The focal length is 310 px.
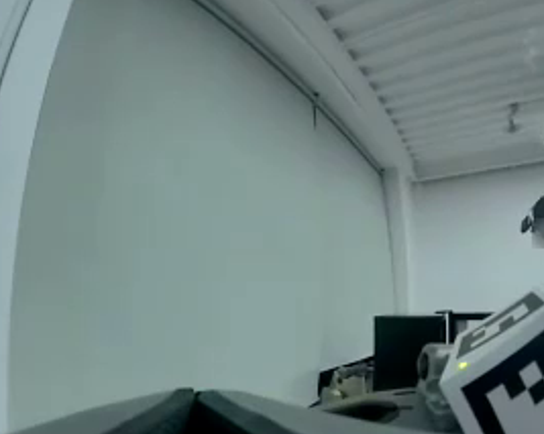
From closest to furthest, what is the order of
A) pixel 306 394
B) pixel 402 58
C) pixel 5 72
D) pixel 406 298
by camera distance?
pixel 5 72 → pixel 306 394 → pixel 402 58 → pixel 406 298

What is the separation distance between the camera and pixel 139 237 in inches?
36.13

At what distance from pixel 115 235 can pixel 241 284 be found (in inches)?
25.22

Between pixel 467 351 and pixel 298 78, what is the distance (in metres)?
2.375

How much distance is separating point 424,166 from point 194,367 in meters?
4.683

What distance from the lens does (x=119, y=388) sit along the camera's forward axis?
74.9 centimetres

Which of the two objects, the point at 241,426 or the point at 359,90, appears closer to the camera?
the point at 241,426

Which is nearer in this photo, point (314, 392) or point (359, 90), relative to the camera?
point (314, 392)

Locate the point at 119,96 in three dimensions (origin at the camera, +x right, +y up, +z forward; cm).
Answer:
(-50.7, 42.9, 93.6)

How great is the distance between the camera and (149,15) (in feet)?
3.708

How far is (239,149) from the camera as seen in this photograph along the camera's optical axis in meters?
1.485

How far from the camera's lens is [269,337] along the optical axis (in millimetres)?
1450

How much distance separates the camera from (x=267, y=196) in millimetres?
1628

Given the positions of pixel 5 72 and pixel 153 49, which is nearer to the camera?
pixel 5 72

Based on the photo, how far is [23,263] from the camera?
1.942 feet

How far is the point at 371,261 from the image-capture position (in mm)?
3085

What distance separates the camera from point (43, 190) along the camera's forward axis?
67.2 centimetres

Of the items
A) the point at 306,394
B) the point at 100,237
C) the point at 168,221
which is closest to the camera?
the point at 100,237

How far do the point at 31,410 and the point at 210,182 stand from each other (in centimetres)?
103.0

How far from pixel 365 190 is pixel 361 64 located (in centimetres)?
125.7

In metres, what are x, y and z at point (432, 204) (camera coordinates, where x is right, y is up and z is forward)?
(2.384, 0.200, 4.498)

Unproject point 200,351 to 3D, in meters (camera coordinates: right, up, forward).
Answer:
(-0.252, -0.505, 1.056)

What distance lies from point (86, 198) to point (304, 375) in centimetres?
153.8
